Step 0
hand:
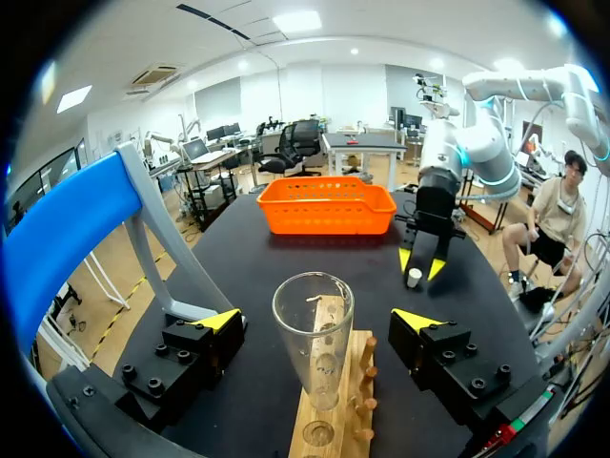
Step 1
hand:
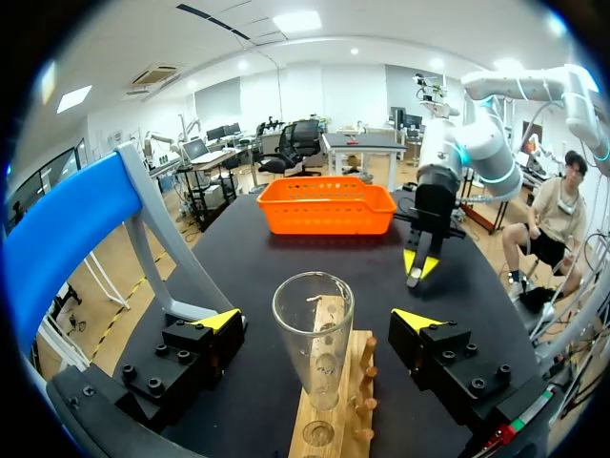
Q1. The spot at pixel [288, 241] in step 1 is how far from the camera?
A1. The spot at pixel [288, 241] in step 1 lies at roughly 0.44 m from the camera.

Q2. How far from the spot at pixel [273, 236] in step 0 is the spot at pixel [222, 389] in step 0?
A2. Between the spot at pixel [222, 389] in step 0 and the spot at pixel [273, 236] in step 0, the distance is 0.33 m.

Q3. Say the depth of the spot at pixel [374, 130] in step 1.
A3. From where the picture was taken, the spot at pixel [374, 130] in step 1 is about 4.23 m away.

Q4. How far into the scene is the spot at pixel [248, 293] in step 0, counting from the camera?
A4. Relative to the camera, the spot at pixel [248, 293] in step 0 sits at a depth of 0.32 m.

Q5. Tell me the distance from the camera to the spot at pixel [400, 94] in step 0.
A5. The distance between the lens and the spot at pixel [400, 94] in step 0 is 3.78 m.

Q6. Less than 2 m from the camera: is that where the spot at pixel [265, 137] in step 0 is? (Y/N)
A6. N.

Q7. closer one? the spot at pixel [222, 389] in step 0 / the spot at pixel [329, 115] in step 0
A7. Between the spot at pixel [222, 389] in step 0 and the spot at pixel [329, 115] in step 0, the one that comes first in depth is the spot at pixel [222, 389] in step 0.

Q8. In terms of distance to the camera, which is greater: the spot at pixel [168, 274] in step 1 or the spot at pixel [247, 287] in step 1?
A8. Of the spot at pixel [168, 274] in step 1 and the spot at pixel [247, 287] in step 1, the more distant from the viewpoint is the spot at pixel [168, 274] in step 1.

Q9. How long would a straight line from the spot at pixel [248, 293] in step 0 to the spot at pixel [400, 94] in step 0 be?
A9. The vector from the spot at pixel [248, 293] in step 0 to the spot at pixel [400, 94] in step 0 has a length of 5.57 m.

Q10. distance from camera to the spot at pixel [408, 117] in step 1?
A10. In camera coordinates, the spot at pixel [408, 117] in step 1 has a depth of 3.90 m.

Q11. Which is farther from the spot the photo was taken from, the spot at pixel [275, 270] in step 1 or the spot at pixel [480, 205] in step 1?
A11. Of the spot at pixel [275, 270] in step 1 and the spot at pixel [480, 205] in step 1, the more remote from the camera is the spot at pixel [480, 205] in step 1.

